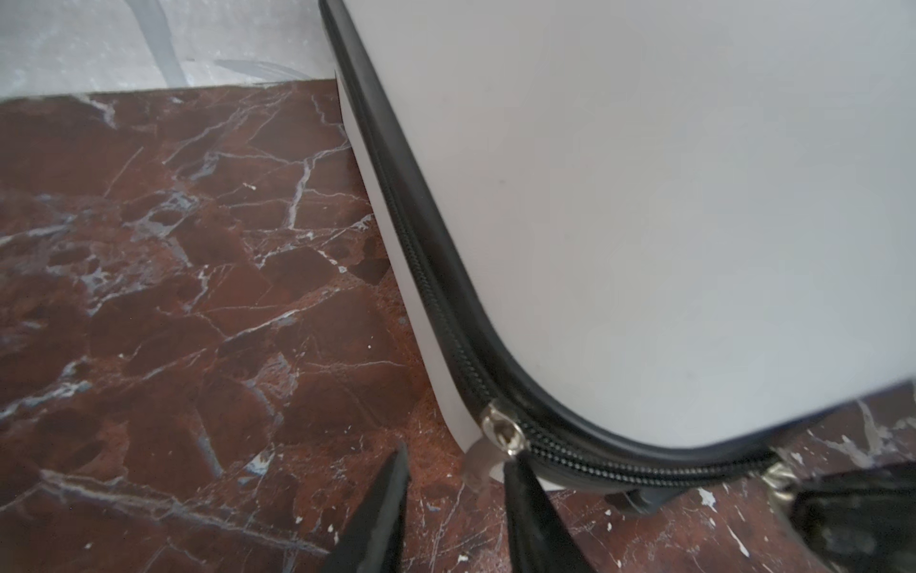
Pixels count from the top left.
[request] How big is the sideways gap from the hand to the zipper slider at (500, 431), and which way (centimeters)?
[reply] 1.2 cm right, more or less.
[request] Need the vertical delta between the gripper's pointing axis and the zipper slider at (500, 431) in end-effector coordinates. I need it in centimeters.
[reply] Roughly 2.0 cm up.
